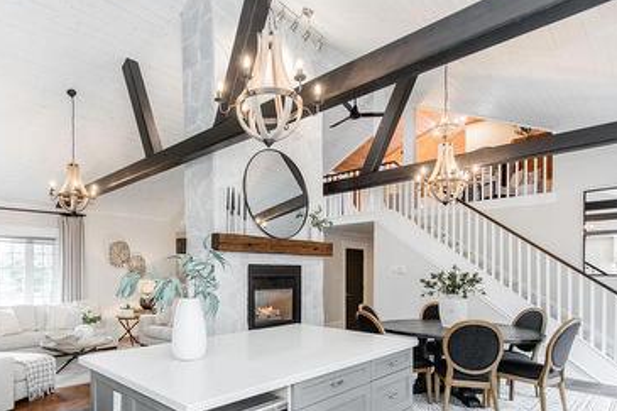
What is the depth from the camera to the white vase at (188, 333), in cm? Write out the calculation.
Opposite edges: (189, 297), (188, 360)
Actual size parallel to the image plane ≈ 35.3 cm
Size in pixels = sqrt((189 - 188)^2 + (360 - 297)^2) = 63 px
Focal length ≈ 380 px
Distance from the camera = focal length * actual size / size in pixels = 380 * 35.3 / 63 = 212.9 cm
